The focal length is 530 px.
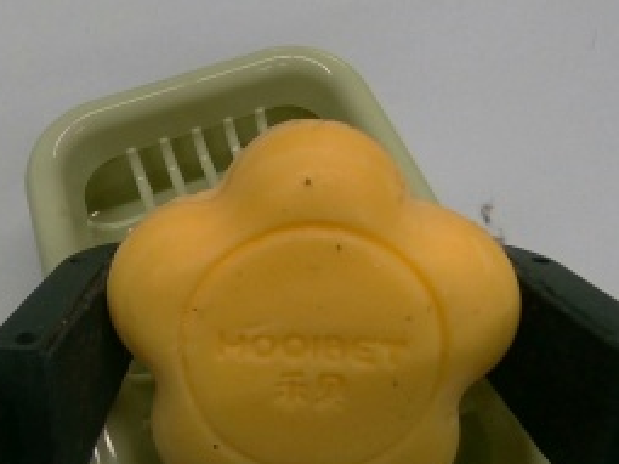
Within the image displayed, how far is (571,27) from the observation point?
0.194m

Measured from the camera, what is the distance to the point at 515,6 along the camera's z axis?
19.7 cm

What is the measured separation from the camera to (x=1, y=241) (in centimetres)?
13.9

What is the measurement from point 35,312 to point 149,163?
7.1cm

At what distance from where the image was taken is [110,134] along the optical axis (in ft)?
0.408

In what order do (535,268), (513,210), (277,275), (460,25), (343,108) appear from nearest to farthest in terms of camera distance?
(277,275) < (535,268) < (343,108) < (513,210) < (460,25)

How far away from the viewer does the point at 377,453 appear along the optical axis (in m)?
0.072

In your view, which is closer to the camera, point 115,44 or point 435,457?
point 435,457

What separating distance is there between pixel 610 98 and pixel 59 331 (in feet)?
0.597

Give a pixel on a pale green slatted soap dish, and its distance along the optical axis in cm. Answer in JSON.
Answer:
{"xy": [217, 139], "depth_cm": 13.8}

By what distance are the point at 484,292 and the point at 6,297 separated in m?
0.121

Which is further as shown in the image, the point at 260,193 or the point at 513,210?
the point at 513,210

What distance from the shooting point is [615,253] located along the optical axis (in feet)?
0.517

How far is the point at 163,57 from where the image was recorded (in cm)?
17.2

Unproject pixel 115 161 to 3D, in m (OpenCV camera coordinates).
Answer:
(-0.050, -0.018, 0.130)

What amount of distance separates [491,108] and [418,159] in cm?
3.2

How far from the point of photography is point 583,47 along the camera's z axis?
0.191 m

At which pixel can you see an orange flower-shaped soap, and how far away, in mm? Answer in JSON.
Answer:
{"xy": [314, 314], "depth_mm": 68}

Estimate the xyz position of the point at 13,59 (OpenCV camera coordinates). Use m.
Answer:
(-0.098, -0.057, 0.166)
